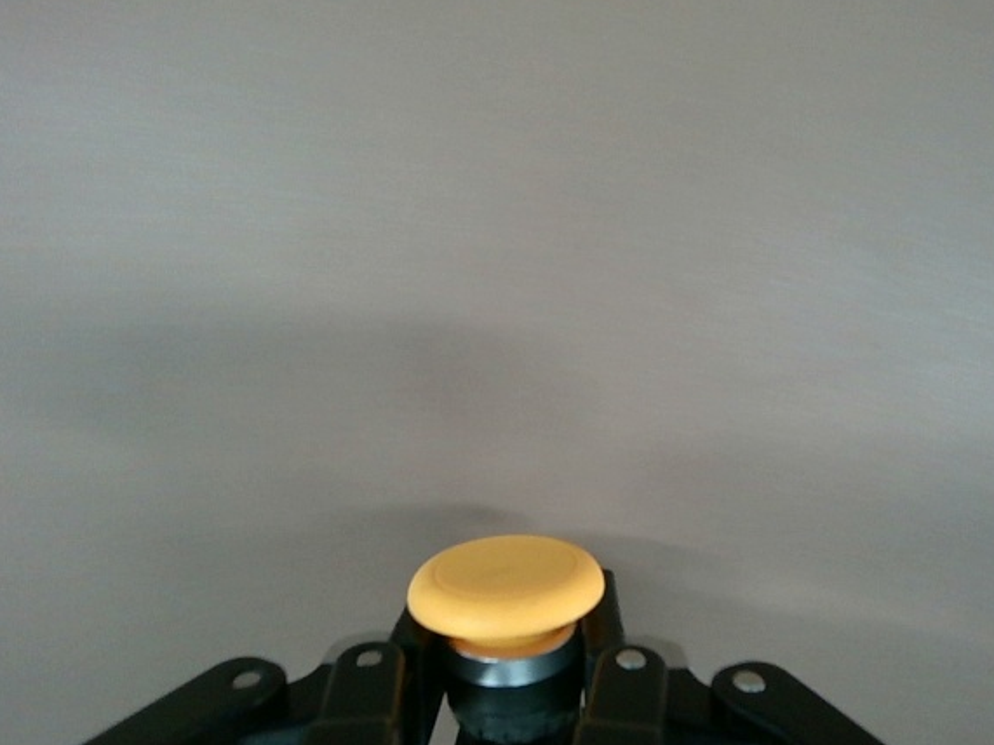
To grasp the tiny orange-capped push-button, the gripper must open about 1.4 in.
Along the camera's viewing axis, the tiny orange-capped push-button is 4.9 in out.
